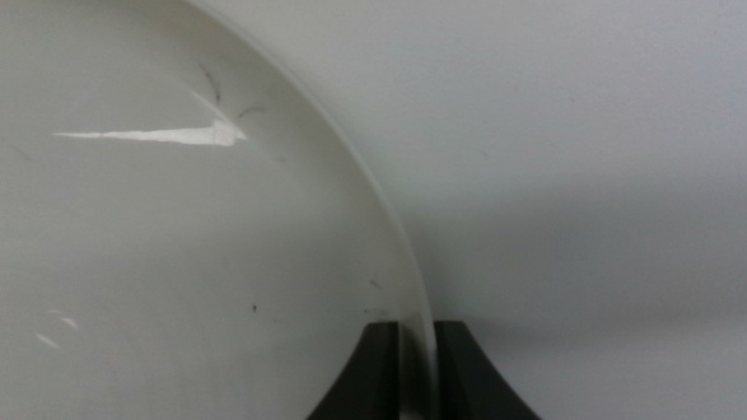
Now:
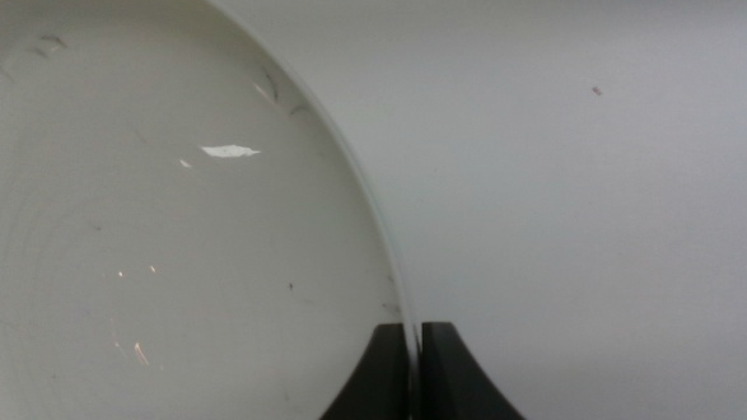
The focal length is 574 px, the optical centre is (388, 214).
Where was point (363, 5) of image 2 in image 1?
out of view
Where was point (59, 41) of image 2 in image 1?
out of view
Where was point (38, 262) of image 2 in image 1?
out of view
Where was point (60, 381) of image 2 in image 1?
out of view
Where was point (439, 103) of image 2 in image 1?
out of view
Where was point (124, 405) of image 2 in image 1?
out of view
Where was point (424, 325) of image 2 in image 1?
on the gripper
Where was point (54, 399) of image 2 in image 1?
out of view
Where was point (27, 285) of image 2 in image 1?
out of view
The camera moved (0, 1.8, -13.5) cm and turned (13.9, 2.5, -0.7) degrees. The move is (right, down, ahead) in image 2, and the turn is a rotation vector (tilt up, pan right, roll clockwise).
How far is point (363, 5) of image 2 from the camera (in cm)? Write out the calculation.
Same point in image 1: out of view, so can't triangulate
Depth by eye ≈ 25.7 cm
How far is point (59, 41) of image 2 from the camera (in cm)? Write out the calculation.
Same point in image 1: out of view, so can't triangulate
Depth by eye ≈ 12.7 cm
